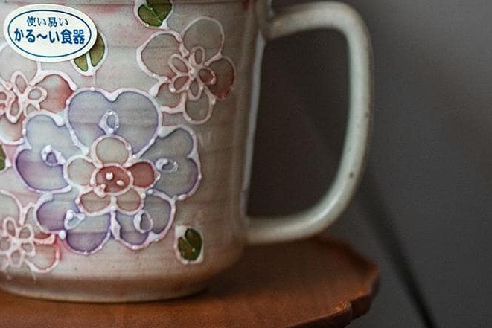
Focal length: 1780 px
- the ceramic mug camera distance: 44 cm
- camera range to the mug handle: 47 cm
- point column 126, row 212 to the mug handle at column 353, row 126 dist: 7 cm
